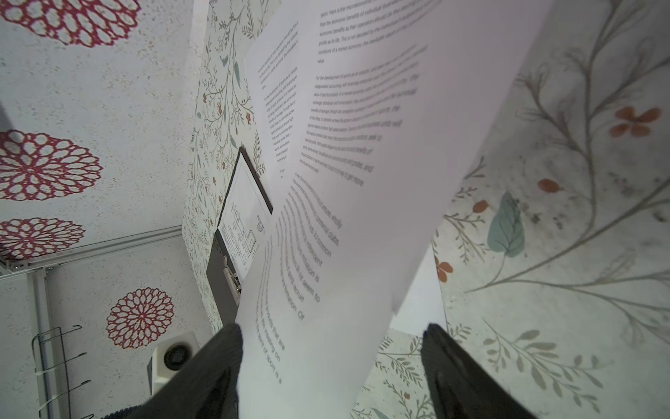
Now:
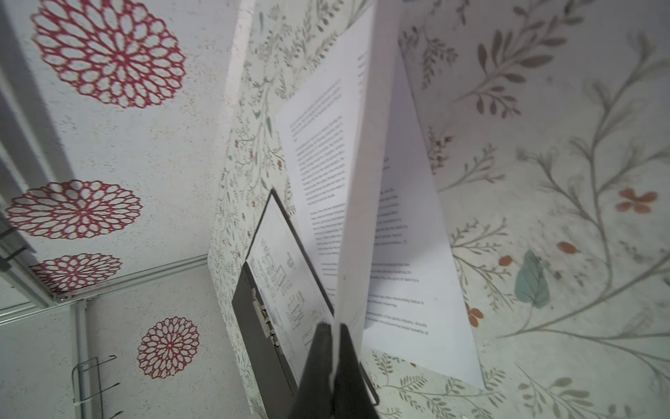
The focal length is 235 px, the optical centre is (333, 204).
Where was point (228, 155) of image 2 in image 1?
[197, 113]
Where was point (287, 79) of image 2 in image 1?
[254, 13]
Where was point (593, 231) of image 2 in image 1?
[580, 163]
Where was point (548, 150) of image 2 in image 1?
[538, 68]
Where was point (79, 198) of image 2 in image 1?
[22, 153]
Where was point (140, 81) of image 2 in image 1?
[83, 11]
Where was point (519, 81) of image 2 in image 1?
out of view
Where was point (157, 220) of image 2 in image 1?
[122, 185]
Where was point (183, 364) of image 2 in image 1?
[157, 334]
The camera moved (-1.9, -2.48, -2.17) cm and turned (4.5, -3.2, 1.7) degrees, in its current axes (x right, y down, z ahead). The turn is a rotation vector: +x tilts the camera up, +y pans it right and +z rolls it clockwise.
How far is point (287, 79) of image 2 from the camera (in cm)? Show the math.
Match in image 1: (254, 13)
Lens distortion: small, but non-square pixels can throw off triangulation
Depth ~ 30.6 cm
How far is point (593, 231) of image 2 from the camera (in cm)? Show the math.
Match in image 1: (580, 163)
Lens distortion: small
With the camera's turn undone = (580, 163) rotated by (-4.5, 3.2, -1.7) degrees = (605, 172)
Shift in y = 172 - 231 = -59 px
Pixels from centre = 172 - 204 = -32 px
Depth = (focal length * move down - pixels from centre * move ahead) / shift = (235 * (-2.48) - (-32) * (-2.17)) / (-59) = (-582.8 - 69.44) / (-59) = -652.24 / (-59) = 11.1 cm
